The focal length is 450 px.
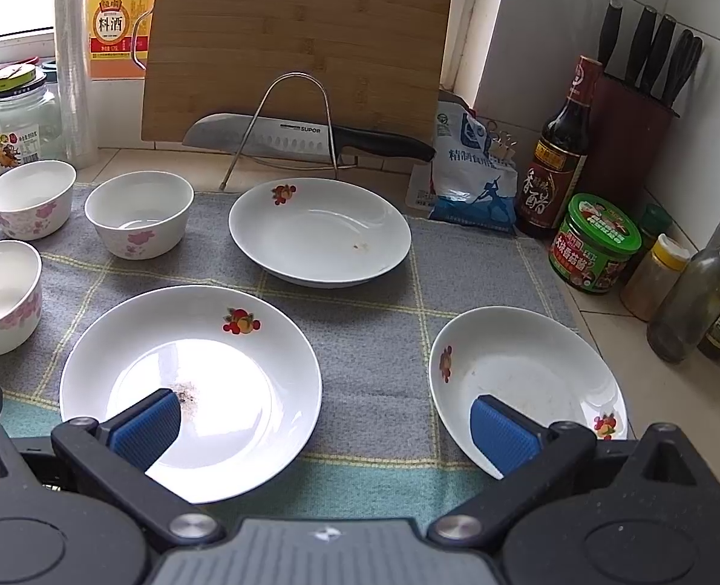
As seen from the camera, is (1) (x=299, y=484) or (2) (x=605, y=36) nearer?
(1) (x=299, y=484)

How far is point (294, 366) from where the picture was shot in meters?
0.320

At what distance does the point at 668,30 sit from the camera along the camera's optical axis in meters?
0.413

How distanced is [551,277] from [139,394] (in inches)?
17.79

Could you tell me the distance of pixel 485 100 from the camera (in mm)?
565

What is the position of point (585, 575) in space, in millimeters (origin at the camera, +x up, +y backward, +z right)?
(-35, -43, 29)

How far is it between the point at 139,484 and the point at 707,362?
62.5 cm

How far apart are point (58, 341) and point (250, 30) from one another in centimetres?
39.2

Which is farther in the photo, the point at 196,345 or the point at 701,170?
the point at 701,170

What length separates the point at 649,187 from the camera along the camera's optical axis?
0.529 meters

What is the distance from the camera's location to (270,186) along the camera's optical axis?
1.588ft

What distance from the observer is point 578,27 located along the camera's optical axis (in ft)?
1.579

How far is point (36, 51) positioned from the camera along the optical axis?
53.5cm

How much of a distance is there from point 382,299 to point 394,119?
237mm

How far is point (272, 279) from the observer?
1.363 ft

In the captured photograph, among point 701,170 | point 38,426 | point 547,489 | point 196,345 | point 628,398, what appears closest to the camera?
point 547,489

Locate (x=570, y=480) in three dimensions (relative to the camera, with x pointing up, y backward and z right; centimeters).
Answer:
(-3.6, -7.5, 4.1)
